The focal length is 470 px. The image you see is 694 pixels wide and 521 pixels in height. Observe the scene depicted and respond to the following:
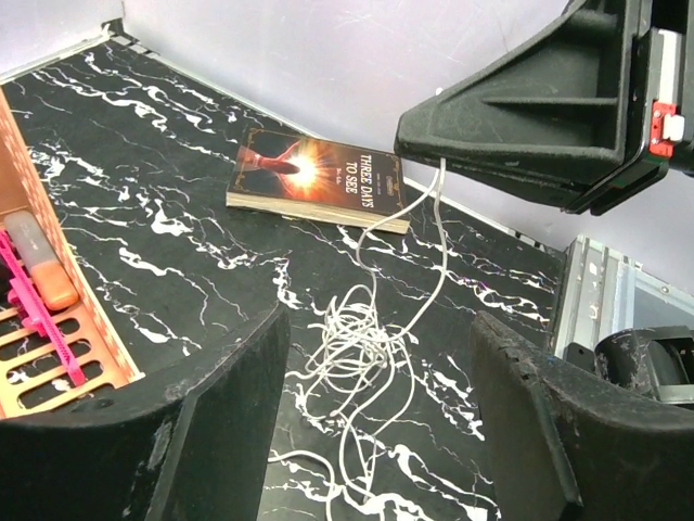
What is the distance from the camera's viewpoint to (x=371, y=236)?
0.552 metres

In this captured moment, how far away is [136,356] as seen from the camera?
1.329ft

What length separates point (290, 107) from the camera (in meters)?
0.687

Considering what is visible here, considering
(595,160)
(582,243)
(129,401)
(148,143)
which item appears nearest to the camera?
(129,401)

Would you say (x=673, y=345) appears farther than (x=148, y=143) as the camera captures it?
No

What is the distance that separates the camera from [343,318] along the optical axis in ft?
1.542

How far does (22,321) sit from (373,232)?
0.343 metres

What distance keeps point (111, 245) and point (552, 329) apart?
47.3 cm

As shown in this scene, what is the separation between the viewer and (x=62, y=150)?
0.539 metres

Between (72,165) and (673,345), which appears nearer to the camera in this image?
(673,345)

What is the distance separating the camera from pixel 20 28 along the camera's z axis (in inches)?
23.87

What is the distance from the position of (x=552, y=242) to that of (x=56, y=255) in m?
0.585

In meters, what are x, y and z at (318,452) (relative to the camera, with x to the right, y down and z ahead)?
(-0.023, 0.156, 0.383)

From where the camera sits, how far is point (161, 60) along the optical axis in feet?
2.355

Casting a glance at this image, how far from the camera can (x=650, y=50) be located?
0.155m

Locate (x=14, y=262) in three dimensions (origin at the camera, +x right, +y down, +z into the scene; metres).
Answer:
(-0.275, 0.001, 0.408)

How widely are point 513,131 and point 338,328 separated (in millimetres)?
317

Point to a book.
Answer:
(317, 179)
